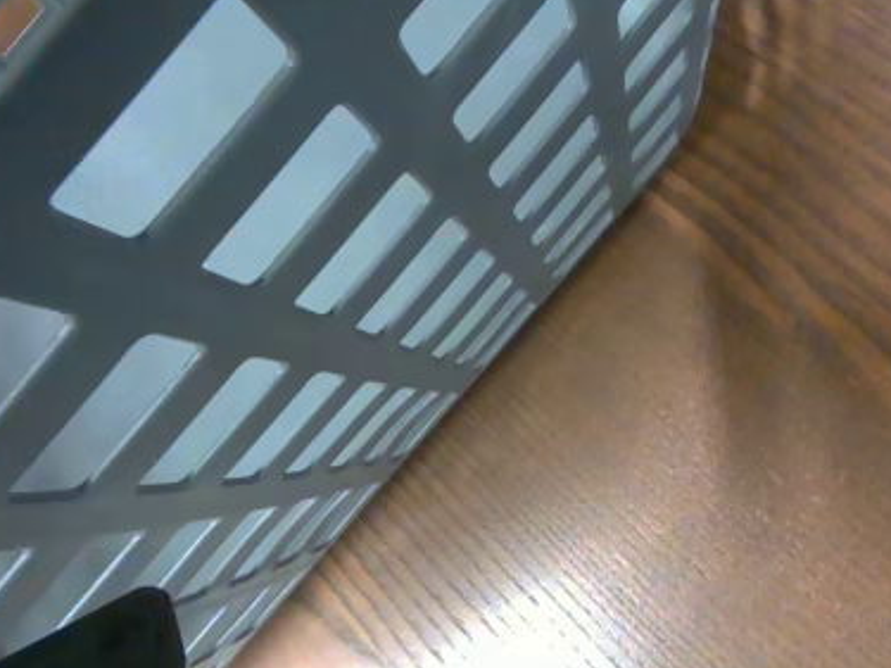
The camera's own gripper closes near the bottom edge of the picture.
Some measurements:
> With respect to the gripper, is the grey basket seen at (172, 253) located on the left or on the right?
Left
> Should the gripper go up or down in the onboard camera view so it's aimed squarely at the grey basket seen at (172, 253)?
Up
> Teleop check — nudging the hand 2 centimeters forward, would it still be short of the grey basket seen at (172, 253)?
Nope
